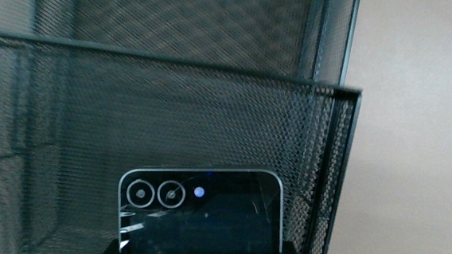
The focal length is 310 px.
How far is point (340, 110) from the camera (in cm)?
19.8
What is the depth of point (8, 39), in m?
0.180
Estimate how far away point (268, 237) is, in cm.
13.8
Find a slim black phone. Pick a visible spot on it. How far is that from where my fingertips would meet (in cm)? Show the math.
Where the fingertips would meet: at (205, 253), depth ≈ 16.4 cm
Slim black phone: at (201, 231), depth ≈ 13.9 cm
Forward = object depth - fingertip depth = 13.9 - 16.4 = -2.5 cm
Right of the fingertips ≈ 0.0 cm
Down from the fingertips ≈ -1.9 cm
Distance = √(forward² + right² + down²) = √((-2.5)² + 0.0² + (-1.9)²) = 3.1 cm
